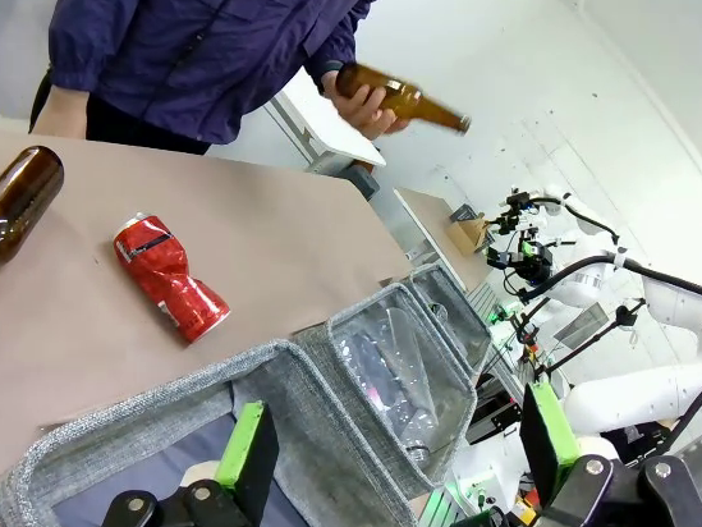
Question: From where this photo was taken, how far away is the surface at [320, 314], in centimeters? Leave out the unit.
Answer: 65.6

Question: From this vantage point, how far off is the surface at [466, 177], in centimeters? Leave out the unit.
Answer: 382.1

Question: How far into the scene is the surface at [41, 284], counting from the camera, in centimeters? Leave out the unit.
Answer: 31.9

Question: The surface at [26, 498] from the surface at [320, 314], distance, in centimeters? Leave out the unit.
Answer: 51.4

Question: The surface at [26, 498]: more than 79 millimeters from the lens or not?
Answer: yes

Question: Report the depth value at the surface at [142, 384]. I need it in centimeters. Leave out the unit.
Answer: 34.8

